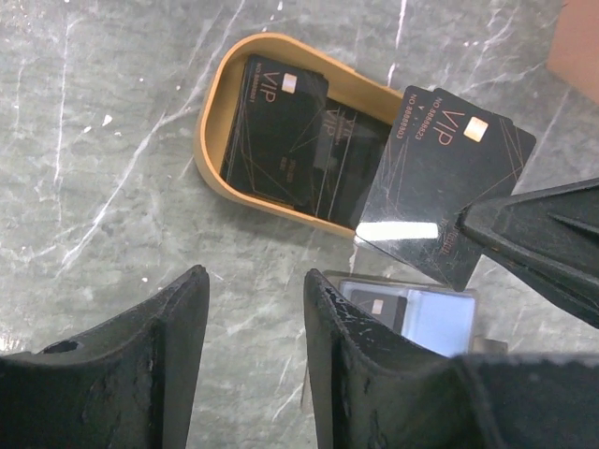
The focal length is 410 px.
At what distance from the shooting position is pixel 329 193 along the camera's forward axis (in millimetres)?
296

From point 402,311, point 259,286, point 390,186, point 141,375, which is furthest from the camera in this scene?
point 402,311

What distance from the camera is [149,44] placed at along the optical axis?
0.249 meters

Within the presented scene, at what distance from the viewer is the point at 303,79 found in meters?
0.262

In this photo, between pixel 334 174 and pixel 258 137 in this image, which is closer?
pixel 258 137

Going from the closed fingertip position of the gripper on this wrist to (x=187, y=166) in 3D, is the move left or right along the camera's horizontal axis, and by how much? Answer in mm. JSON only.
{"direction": "left", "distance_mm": 57}

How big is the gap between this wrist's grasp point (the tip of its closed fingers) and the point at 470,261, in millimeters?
97

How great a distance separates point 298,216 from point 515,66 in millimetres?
278

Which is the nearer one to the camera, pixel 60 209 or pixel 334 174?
pixel 60 209

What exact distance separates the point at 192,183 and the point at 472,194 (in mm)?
167

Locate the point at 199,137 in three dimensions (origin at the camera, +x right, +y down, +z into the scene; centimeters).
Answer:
(-5.6, -4.9, 22.2)

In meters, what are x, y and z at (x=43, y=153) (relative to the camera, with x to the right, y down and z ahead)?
(-0.150, -0.042, 0.226)

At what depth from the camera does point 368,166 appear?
1.017 ft

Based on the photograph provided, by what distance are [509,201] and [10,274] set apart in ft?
0.872

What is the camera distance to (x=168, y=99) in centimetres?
25.6

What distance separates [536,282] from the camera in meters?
0.195

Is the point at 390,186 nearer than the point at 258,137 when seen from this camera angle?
Yes

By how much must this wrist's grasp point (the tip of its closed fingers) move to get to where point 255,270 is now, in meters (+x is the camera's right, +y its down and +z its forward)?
(-0.015, 0.014, 0.136)

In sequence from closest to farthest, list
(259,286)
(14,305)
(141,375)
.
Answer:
1. (141,375)
2. (14,305)
3. (259,286)

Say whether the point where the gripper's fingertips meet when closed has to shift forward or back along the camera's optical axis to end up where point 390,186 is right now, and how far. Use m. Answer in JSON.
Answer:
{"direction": "forward", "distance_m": 0.040}

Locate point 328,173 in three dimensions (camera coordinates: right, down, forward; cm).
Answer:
(2.0, -3.7, 29.4)

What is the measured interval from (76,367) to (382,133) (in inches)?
11.57

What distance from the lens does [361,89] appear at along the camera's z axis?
0.278 m

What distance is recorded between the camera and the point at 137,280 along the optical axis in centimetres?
25.1

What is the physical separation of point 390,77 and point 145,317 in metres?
0.293

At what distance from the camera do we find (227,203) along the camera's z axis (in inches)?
10.79

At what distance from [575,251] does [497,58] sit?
10.26 inches
